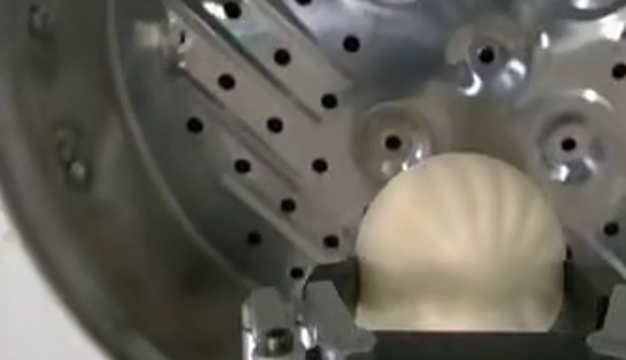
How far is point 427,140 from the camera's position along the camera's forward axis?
24.7 centimetres

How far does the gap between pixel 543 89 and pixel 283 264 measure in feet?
0.437

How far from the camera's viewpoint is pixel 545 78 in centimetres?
23.0

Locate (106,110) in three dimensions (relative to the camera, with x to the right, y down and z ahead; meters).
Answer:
(-0.072, -0.025, 0.240)

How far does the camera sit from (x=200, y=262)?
0.271 meters

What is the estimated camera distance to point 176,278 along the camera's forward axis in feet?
0.828

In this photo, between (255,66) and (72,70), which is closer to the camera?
(72,70)

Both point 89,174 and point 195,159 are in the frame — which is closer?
point 89,174

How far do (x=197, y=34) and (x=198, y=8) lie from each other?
0.033 ft

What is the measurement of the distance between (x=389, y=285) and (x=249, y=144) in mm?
80

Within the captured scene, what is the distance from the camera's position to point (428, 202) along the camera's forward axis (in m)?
0.231

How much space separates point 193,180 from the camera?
0.269 m

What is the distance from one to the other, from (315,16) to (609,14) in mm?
111

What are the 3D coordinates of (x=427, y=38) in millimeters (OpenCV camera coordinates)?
(43, -54, 231)

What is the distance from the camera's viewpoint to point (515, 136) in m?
0.241

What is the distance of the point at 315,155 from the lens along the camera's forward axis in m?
0.258

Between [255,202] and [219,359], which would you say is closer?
[219,359]

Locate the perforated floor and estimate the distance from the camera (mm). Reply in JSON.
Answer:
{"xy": [577, 23], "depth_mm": 219}
